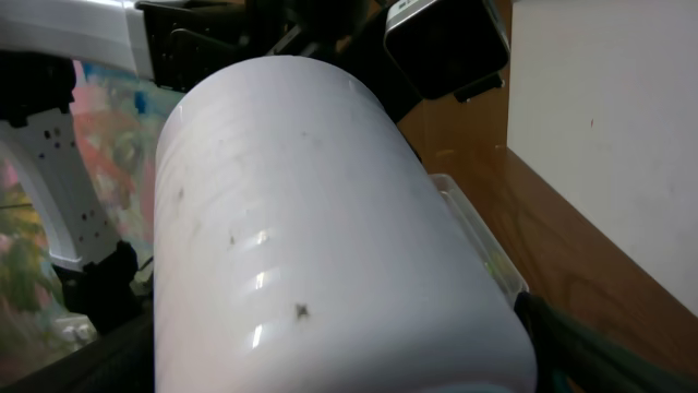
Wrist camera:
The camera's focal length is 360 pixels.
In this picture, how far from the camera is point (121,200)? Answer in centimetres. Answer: roughly 118 centimetres
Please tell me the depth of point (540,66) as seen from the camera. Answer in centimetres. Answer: roughly 74 centimetres
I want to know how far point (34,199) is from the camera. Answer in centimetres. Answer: roughly 40 centimetres
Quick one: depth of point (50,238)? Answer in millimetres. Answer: roughly 425 millimetres
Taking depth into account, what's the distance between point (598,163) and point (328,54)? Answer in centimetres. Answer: roughly 59 centimetres
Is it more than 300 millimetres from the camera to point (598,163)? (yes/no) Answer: yes
